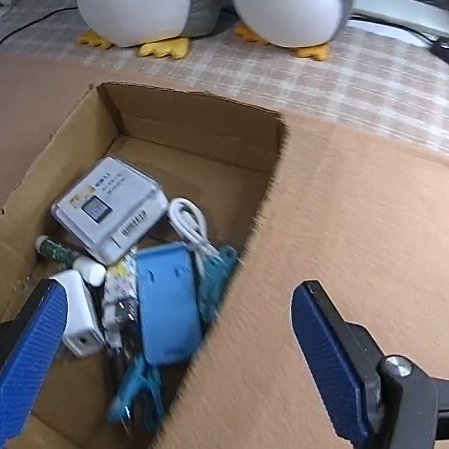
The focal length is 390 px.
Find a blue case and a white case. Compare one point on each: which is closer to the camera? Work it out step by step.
Blue case: at (167, 293), depth ≈ 24.3 cm
White case: at (113, 204), depth ≈ 26.8 cm
Comparison: 24.3 < 26.8
Closer to the camera: blue case
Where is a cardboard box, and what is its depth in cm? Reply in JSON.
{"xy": [213, 150], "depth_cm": 31.2}
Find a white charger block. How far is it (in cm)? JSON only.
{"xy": [82, 336], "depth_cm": 22.8}
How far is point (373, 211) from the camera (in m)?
0.265
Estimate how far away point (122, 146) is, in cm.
34.7
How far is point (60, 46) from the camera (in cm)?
48.7
